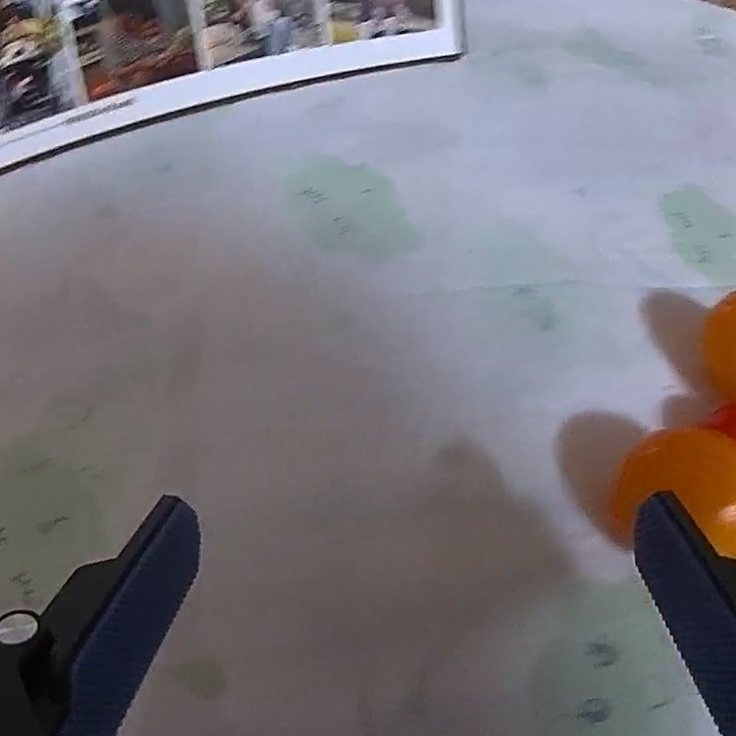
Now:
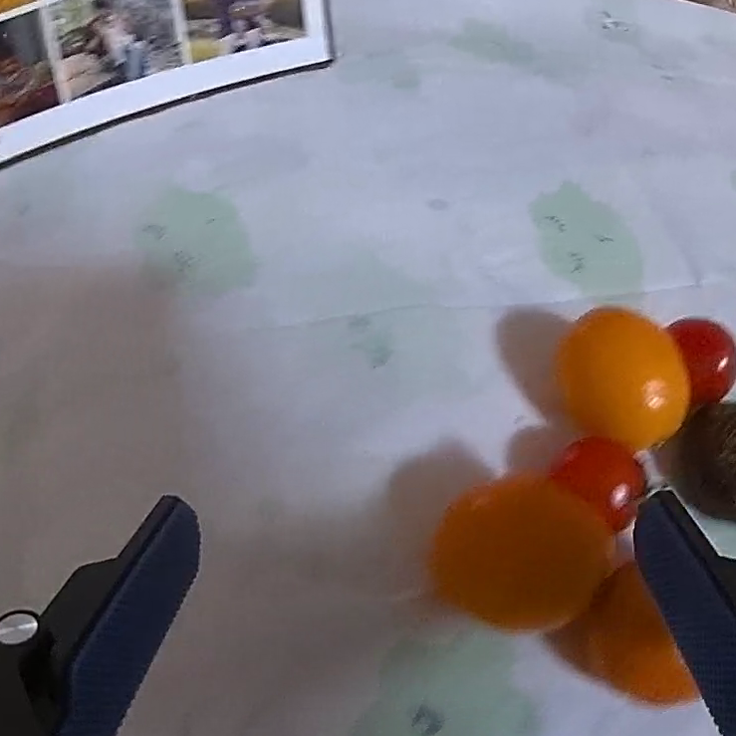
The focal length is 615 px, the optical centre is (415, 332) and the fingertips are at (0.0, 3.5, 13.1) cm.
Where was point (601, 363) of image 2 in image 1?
out of view
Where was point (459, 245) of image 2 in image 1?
[603, 231]
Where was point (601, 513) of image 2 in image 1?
out of view
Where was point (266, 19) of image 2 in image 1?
[403, 9]
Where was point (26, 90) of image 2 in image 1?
[166, 54]
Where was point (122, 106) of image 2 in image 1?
[262, 78]
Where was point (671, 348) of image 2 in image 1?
out of view
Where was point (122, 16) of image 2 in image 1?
out of view
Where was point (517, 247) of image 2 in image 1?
[652, 237]
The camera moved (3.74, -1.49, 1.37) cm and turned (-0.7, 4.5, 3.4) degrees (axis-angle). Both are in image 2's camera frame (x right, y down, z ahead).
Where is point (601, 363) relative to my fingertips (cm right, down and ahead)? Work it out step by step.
Match in image 1: out of view, so can't triangulate
Depth by eye ≈ 16.2 cm
Right of the camera ≈ 5.1 cm
Down from the camera ≈ 0.8 cm
From the fingertips = (right, down, depth) - fingertips = (5.1, 0.8, 16.2) - (0.0, 3.5, 13.1) = (5.1, -2.7, 3.1) cm
Would the fingertips close on that exact spot? no
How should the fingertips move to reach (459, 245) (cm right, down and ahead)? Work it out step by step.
Match in image 1: (603, 231)
Lens distortion: too large to triangulate
Depth by eye ≈ 22.8 cm
Right of the camera = (x - centre x) × depth / focal length = (459 - 415) × 22.8 / 615 = 1.6 cm
Down from the camera = (y - centre y) × depth / focal length = (245 - 332) × 22.8 / 615 = -3.2 cm
From the fingertips = (right, down, depth) - fingertips = (1.6, -3.2, 22.8) - (0.0, 3.5, 13.1) = (1.6, -6.7, 9.7) cm
Would the fingertips close on that exact spot? no
